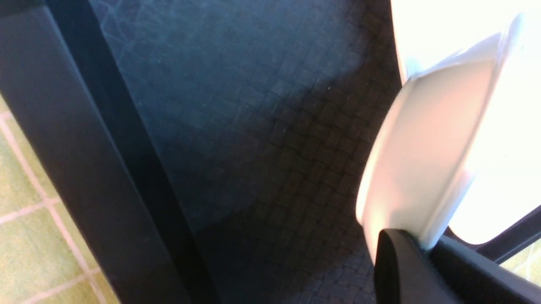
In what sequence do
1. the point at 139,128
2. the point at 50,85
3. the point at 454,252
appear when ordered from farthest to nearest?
1. the point at 139,128
2. the point at 50,85
3. the point at 454,252

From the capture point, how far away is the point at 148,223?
0.152 m

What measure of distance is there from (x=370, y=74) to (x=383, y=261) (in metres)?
0.124

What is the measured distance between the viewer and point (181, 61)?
6.57 inches

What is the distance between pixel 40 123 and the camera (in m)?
0.130

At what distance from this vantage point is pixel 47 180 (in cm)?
15.8

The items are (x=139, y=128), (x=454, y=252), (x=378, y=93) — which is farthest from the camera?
(x=378, y=93)

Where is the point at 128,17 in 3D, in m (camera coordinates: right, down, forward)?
(-0.058, -0.056, 0.155)

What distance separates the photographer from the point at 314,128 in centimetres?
20.1

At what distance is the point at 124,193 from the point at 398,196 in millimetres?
99

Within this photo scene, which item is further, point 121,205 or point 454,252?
point 121,205

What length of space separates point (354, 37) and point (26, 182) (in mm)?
165

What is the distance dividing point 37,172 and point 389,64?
0.587 ft

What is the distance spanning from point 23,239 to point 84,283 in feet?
0.109

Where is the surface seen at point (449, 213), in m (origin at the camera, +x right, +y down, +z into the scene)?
(0.046, 0.015, 0.099)

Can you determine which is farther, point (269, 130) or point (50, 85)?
point (269, 130)

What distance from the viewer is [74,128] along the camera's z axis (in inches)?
5.27

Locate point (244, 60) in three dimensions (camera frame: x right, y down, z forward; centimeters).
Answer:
(-1.3, -4.5, 17.8)

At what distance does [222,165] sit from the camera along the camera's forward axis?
0.608 ft

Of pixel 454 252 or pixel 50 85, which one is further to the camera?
pixel 50 85

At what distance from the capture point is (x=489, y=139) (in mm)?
94

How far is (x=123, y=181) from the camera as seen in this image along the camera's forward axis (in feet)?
0.475
